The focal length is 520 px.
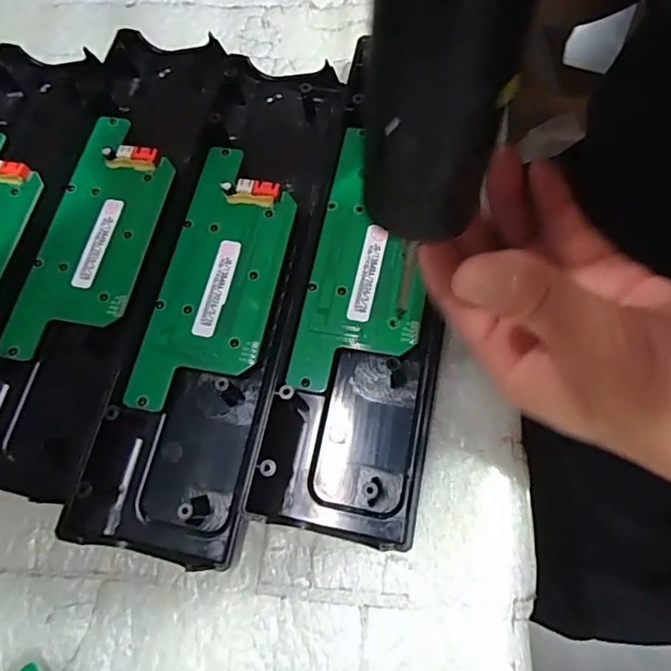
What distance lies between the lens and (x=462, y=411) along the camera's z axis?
0.770 feet

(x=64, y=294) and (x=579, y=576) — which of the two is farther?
(x=579, y=576)

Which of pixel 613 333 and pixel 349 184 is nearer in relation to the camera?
pixel 613 333

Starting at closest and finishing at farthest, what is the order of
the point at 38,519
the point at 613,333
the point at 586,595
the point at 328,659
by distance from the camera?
the point at 613,333 < the point at 328,659 < the point at 38,519 < the point at 586,595

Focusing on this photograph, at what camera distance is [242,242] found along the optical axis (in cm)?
25.6

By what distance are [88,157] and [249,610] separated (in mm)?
234

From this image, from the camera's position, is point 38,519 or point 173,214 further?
point 173,214

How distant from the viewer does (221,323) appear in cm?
24.4

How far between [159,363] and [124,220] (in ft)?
0.27

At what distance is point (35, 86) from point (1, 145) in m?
0.04

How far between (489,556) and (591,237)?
13.1 cm

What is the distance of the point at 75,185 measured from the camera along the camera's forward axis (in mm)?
273

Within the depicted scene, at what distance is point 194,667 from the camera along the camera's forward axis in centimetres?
21.3

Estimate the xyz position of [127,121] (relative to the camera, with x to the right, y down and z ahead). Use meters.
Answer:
(-0.115, -0.119, 0.286)

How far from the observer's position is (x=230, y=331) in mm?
242

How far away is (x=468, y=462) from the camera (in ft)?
0.73

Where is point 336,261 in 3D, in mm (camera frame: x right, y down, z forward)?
(1, -36, 249)

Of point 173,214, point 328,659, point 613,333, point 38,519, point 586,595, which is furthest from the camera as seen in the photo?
point 586,595

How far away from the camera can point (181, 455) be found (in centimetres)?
23.5

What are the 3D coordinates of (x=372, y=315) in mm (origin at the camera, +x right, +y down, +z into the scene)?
(17, -10, 238)

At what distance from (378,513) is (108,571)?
0.377 feet

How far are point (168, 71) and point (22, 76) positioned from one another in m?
0.09

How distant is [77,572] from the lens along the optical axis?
228 millimetres
